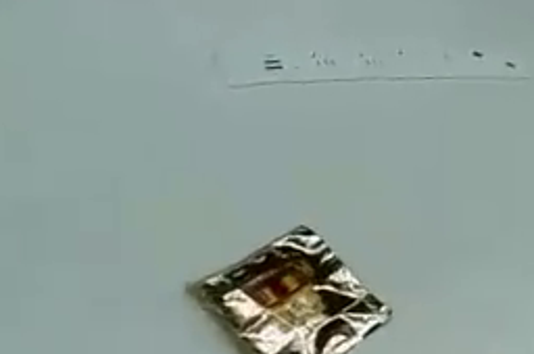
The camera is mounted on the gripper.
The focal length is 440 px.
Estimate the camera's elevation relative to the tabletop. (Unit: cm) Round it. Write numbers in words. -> Sixteen centimetres.
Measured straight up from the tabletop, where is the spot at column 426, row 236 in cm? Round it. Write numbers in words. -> Zero centimetres.
